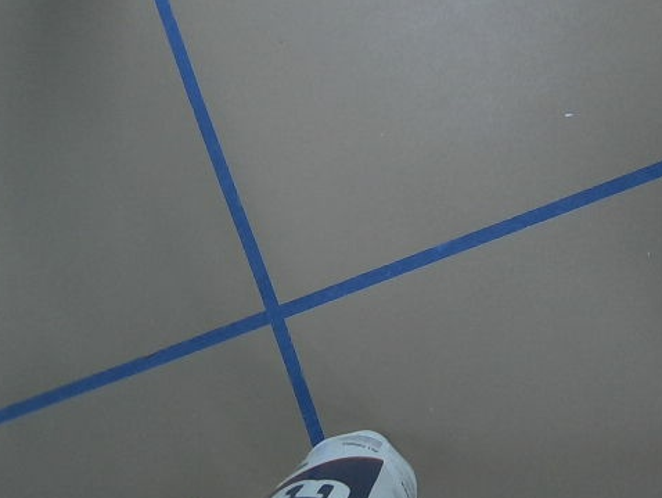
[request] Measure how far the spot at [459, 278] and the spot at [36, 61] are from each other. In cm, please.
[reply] 35.7 centimeters.
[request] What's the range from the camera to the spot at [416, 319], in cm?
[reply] 43.6 centimeters.
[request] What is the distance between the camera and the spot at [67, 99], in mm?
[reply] 488 millimeters.
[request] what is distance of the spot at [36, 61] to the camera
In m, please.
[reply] 0.494 meters.
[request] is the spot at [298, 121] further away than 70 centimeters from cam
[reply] No.
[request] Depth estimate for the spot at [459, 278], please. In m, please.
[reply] 0.434 meters.
